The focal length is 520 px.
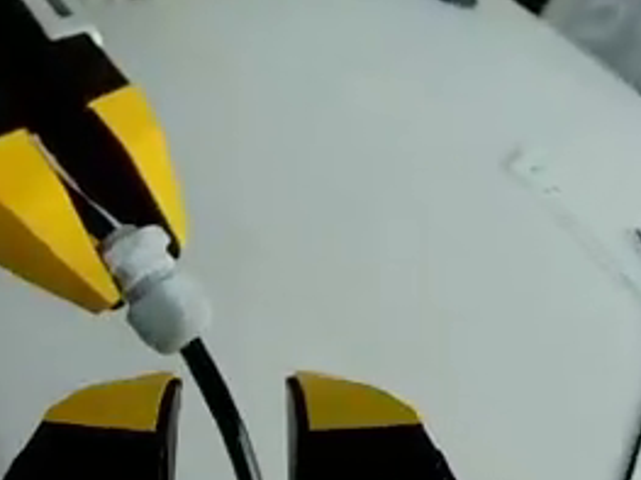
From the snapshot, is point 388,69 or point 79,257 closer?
point 79,257

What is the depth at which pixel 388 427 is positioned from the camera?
8.7cm

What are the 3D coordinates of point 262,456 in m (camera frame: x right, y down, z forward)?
(-0.029, 0.132, 0.292)

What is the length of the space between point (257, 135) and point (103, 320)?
23.8 cm

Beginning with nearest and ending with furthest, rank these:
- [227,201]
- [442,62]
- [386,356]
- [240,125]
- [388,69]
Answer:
[386,356] → [227,201] → [240,125] → [388,69] → [442,62]

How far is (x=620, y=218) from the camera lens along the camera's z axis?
58.6cm

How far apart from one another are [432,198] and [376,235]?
89mm

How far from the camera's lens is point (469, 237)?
47.5 cm

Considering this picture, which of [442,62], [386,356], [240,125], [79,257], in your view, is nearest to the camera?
[79,257]

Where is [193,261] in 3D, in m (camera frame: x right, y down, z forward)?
(-0.090, 0.017, 0.365)

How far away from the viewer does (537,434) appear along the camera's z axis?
1.171ft

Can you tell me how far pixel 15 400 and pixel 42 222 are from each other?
8.55 inches

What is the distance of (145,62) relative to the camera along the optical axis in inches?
19.60

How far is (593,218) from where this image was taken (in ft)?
1.853

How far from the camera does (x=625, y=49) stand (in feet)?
3.099

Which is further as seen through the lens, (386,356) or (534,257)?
(534,257)

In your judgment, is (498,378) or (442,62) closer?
(498,378)

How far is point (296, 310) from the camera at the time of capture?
0.368 meters

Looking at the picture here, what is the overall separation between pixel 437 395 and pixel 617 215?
39.5cm

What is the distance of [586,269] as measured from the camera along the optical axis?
0.498 metres

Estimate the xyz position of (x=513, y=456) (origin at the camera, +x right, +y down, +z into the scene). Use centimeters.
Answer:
(14.6, 16.3, 34.0)

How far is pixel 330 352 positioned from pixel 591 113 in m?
0.666

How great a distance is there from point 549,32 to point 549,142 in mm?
491
